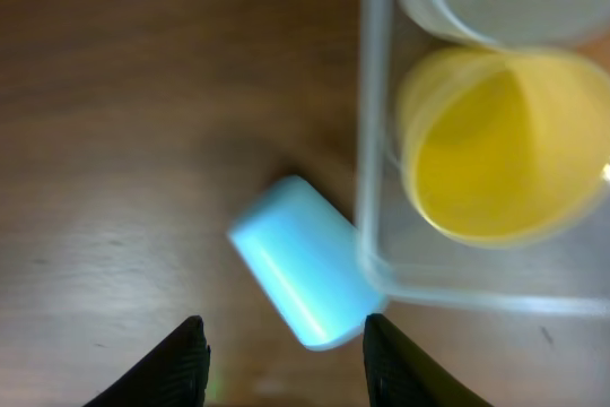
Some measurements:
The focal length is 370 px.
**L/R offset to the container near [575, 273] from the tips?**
The side-to-side move that centers the gripper on the container near [575, 273] is 20 centimetres right.

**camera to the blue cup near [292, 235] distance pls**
The blue cup near [292, 235] sits 20 centimetres from the camera.

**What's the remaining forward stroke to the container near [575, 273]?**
Only counting the approach direction, the container near [575, 273] is forward of the fingertip plane by 14 centimetres.

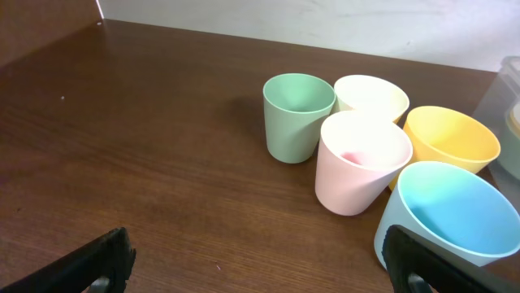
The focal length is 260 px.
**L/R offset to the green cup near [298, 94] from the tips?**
The side-to-side move that centers the gripper on the green cup near [298, 94] is 4 centimetres right.

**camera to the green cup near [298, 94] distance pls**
The green cup near [298, 94] sits 31 centimetres from the camera.

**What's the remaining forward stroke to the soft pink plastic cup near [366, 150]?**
Only counting the approach direction, the soft pink plastic cup near [366, 150] is forward of the fingertip plane by 17 centimetres.

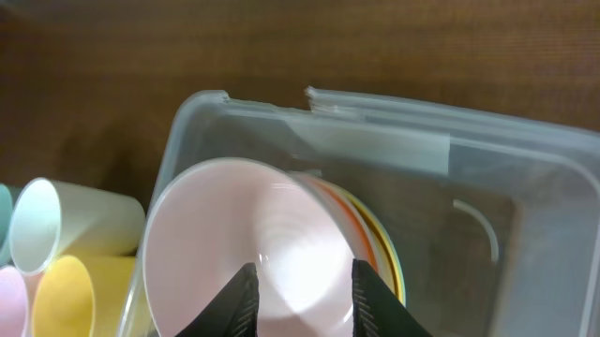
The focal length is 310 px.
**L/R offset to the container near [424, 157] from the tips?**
The side-to-side move that centers the gripper on the container near [424, 157] is 6 centimetres right.

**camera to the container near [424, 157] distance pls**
The container near [424, 157] sits 15 centimetres from the camera.

